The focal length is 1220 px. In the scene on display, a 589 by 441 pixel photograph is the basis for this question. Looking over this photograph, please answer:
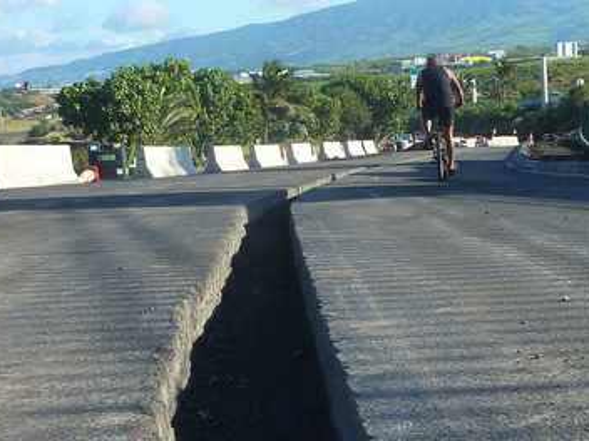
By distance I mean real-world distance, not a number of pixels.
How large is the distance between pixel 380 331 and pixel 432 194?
9079 millimetres

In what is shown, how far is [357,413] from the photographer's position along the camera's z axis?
2.88 meters

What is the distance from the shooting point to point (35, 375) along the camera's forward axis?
3581 millimetres

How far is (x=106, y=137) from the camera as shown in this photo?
79.8 meters

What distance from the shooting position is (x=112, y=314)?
4.67 m

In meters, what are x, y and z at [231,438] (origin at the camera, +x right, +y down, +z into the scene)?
(-0.17, 0.60, 3.37)

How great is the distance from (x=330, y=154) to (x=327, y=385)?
6496cm

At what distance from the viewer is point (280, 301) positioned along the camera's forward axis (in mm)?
5950

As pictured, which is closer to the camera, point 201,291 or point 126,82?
point 201,291

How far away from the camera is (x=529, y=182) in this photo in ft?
51.1

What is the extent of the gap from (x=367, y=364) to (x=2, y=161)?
23.2 m

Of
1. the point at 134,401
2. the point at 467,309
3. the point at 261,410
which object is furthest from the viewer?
the point at 467,309

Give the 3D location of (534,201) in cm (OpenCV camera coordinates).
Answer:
(220, -18, 1107)

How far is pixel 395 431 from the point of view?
267 centimetres

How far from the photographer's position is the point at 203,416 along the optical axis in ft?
11.8

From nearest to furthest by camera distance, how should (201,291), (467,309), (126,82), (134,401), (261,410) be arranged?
(134,401)
(261,410)
(467,309)
(201,291)
(126,82)

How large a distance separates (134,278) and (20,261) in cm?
140

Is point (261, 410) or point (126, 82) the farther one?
point (126, 82)

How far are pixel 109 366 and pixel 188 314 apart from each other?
102cm

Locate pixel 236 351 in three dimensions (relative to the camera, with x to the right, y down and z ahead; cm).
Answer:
(-21, 49, 462)

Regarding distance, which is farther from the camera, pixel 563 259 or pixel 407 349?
pixel 563 259

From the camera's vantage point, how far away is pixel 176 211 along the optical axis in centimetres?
1165

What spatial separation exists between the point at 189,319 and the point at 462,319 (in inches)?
41.5
